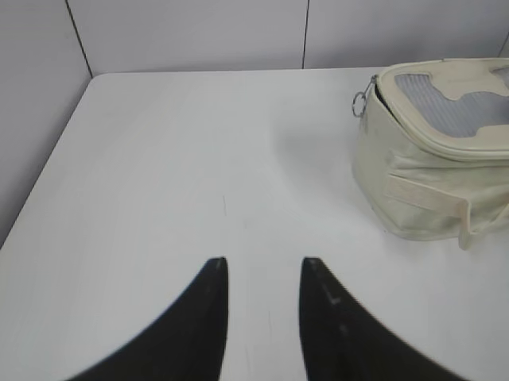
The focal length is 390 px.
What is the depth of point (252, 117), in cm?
62.3
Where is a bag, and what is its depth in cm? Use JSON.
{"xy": [429, 175], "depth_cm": 39.2}
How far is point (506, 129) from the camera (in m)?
0.366
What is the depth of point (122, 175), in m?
0.531
